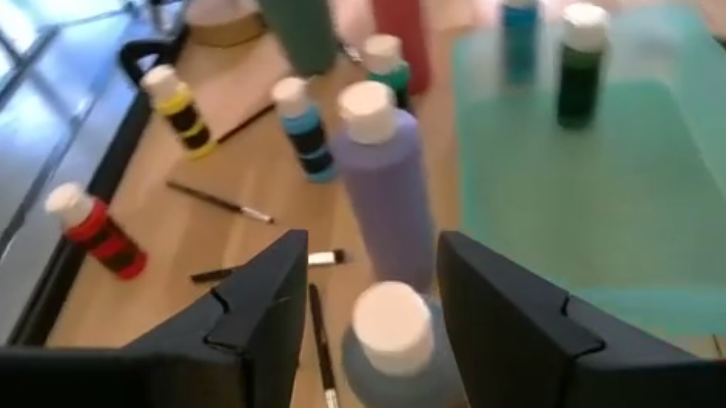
Along the line the hand is pointing, how far ahead of the fingertips does the grey bottle at x=396, y=344 lie, in m? approx. 0.041 metres
left or right for the grey bottle at x=396, y=344 right
which way in the cam pic up or down so the jaws face the grey bottle at x=396, y=344 down
